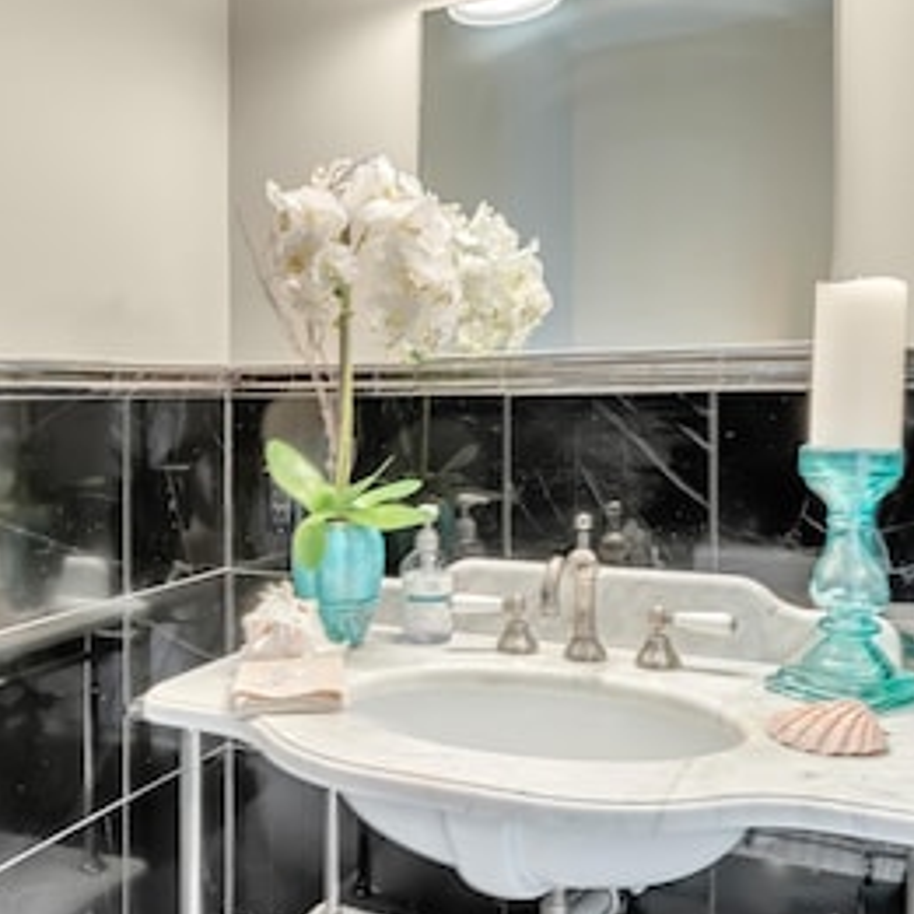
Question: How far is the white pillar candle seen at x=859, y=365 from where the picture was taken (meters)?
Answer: 1.136 m

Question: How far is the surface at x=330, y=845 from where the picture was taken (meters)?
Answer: 1.520 m

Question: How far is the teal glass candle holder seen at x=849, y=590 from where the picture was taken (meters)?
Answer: 1.164 m

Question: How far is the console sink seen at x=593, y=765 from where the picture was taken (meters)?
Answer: 1.006 m

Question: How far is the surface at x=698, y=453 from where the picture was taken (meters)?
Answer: 1.336 m

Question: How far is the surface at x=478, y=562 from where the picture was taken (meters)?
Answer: 1.439 m

